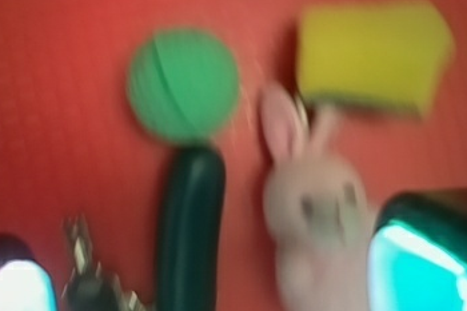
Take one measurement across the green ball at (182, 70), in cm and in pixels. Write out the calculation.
Real size ~ 4.2 cm
Opposite edges: (182, 30), (182, 142)
Size in pixels = 142 - 30 = 112 px
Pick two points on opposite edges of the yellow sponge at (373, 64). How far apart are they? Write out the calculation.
Real size ~ 4.0 cm
Opposite edges: (369, 107), (380, 3)
Size in pixels = sqrt((380 - 369)**2 + (107 - 3)**2) = 105 px
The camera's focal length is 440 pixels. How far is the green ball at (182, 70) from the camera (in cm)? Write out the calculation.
Depth = focal length * real size / size in pixels = 440 * 4.2 / 112 = 16.5 cm
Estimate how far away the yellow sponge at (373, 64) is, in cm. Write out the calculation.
Depth = focal length * real size / size in pixels = 440 * 4.0 / 105 = 16.8 cm
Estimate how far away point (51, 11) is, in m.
0.178
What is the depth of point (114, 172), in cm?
17.7
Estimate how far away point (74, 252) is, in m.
0.173
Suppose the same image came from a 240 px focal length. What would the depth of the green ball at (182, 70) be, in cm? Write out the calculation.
Depth = focal length * real size / size in pixels = 240 * 4.2 / 112 = 9.0 cm
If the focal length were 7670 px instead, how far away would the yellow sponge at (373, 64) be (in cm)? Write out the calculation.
Depth = focal length * real size / size in pixels = 7670 * 4.0 / 105 = 292.2 cm
